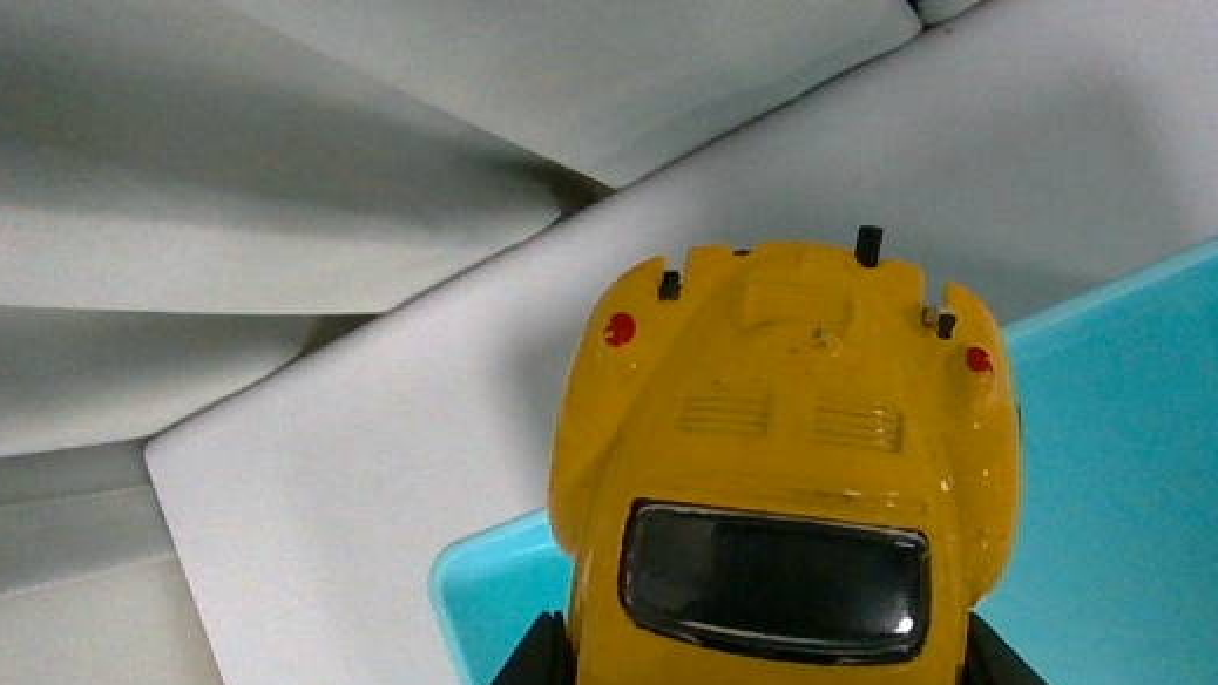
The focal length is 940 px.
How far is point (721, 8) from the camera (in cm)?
20.4
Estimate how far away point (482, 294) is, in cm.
37.6
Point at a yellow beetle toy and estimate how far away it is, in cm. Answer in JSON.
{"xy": [777, 627], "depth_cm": 8.1}
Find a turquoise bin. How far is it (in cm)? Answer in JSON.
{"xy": [1172, 531], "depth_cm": 29.2}
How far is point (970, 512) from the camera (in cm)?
8.6
